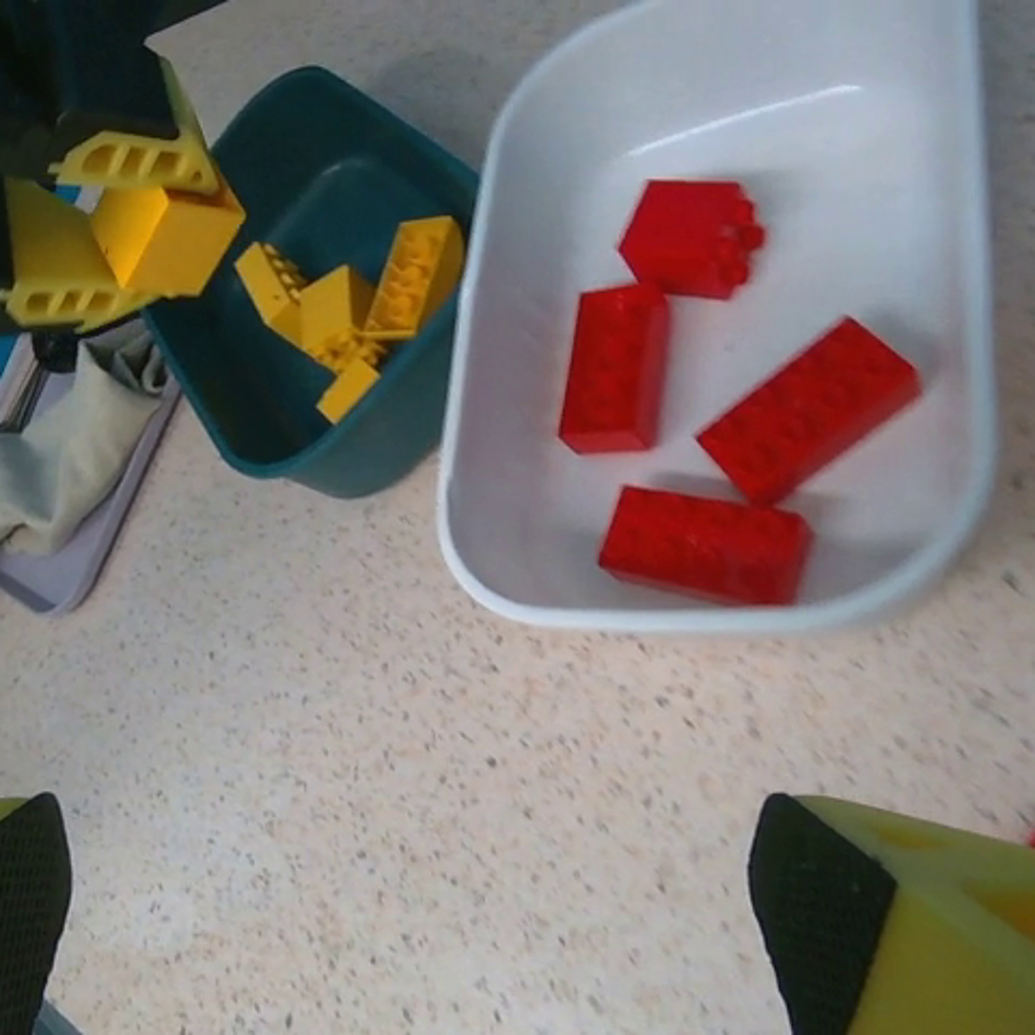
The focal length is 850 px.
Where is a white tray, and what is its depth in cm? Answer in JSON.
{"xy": [492, 430], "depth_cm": 31.9}
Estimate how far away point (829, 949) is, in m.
0.08
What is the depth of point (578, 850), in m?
0.29
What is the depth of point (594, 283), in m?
0.36
